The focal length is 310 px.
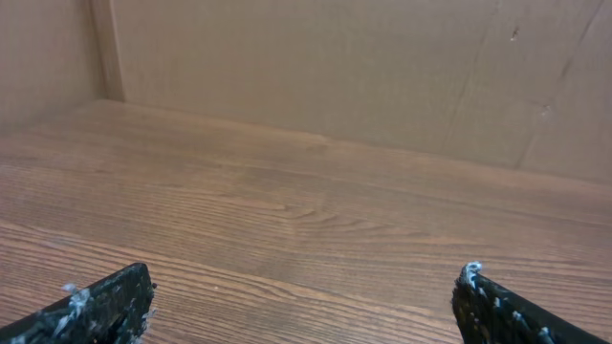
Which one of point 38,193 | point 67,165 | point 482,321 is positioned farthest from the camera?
point 67,165

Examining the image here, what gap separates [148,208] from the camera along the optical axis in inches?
14.91

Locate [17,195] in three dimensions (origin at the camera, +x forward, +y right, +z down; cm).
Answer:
(37.6, -35.4, 2.8)

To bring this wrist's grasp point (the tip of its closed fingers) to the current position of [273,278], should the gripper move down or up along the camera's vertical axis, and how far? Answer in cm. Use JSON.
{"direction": "down", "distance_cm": 7.1}

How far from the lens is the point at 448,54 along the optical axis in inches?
20.74

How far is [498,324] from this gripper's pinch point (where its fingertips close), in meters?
0.05

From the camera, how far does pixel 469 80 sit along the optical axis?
53.9cm

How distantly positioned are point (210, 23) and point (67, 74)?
30.6 centimetres

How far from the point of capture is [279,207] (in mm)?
407

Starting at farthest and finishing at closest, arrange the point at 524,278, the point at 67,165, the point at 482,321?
the point at 67,165, the point at 524,278, the point at 482,321

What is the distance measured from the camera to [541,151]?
1.882 ft

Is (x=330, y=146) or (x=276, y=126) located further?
(x=276, y=126)

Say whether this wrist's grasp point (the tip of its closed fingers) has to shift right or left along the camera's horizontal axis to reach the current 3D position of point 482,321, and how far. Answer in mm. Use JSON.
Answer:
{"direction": "right", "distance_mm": 47}

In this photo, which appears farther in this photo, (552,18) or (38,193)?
(552,18)

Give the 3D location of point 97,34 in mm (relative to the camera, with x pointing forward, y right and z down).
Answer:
(622, -425, -279)

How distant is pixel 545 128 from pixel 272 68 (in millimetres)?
511

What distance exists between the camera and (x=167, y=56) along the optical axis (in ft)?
2.02

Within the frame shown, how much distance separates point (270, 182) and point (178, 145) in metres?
0.19

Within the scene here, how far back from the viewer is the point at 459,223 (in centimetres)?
41.9

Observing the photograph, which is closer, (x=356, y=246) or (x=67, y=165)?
(x=356, y=246)

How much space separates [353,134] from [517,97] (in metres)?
0.29

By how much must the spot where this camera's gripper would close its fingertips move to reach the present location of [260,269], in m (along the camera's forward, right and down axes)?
(0.219, -0.046, 0.065)

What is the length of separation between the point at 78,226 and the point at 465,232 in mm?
462

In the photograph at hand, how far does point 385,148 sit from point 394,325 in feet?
1.26

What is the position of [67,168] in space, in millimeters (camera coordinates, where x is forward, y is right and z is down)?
(435, -339, -6)

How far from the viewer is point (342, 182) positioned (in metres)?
0.48

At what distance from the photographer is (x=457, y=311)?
9.5 cm
